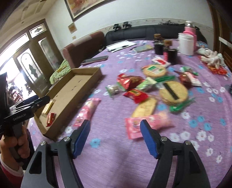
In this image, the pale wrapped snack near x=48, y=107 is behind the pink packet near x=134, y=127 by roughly 13.9 centimetres.
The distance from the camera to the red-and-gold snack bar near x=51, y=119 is 23.0 centimetres.
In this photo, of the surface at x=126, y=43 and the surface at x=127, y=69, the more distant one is the surface at x=126, y=43.
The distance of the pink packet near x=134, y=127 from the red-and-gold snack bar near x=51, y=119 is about 25.7 centimetres.
